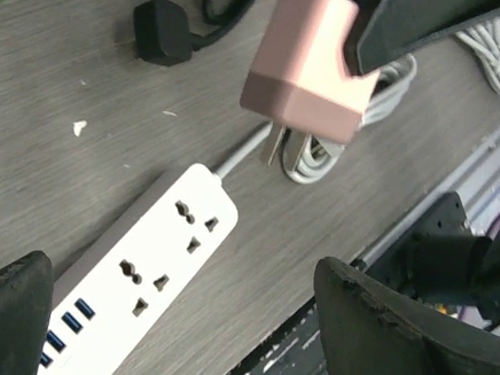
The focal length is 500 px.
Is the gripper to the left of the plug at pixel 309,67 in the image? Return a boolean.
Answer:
True
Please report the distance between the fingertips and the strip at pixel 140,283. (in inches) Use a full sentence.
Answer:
The strip at pixel 140,283 sits 5 in from the gripper's fingertips.
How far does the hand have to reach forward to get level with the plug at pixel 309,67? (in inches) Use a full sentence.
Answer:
The forward distance from the fingertips along the gripper's pointing direction to the plug at pixel 309,67 is 2 in.
